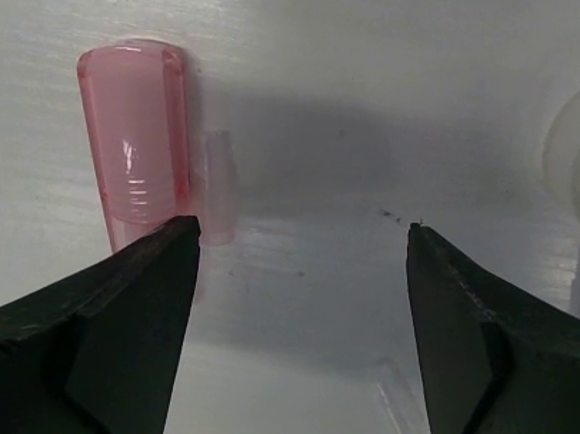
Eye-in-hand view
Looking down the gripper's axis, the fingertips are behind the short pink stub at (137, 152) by 1.8 cm.
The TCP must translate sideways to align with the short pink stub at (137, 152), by 4.4 cm left.
